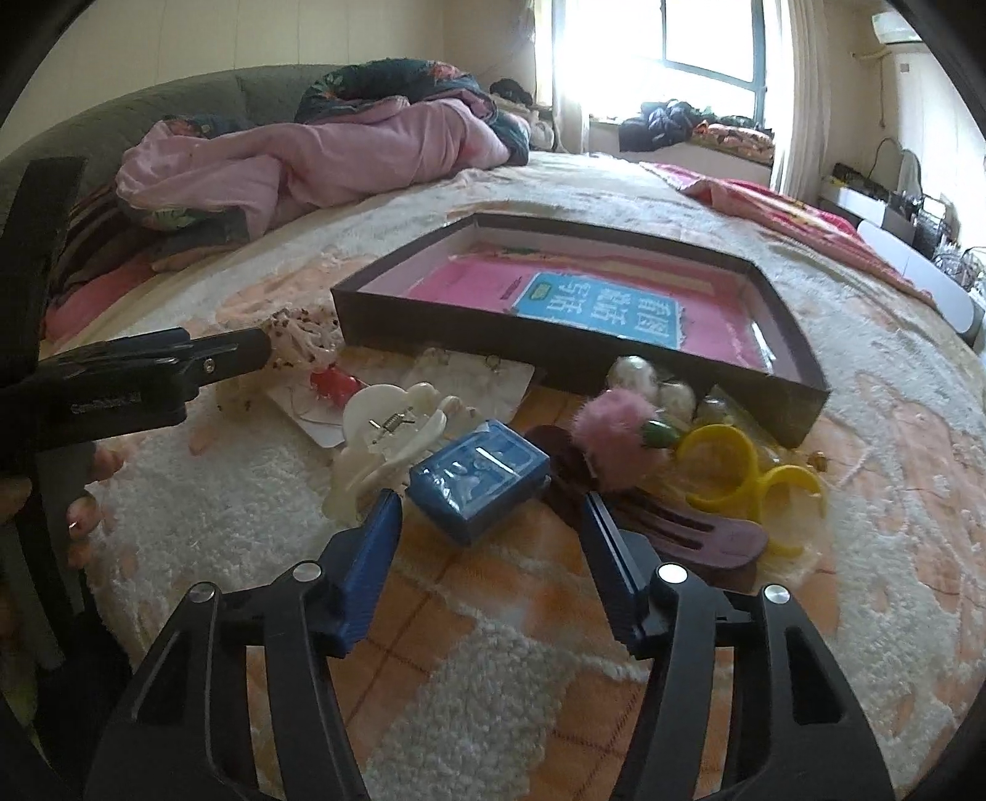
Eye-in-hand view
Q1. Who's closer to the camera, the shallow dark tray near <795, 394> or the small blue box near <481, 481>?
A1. small blue box

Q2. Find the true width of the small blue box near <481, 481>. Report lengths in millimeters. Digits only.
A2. 31

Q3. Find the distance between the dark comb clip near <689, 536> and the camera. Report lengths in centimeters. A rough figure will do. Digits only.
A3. 11

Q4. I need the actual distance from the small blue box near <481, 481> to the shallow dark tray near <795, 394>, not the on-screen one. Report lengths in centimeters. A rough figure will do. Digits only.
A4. 16

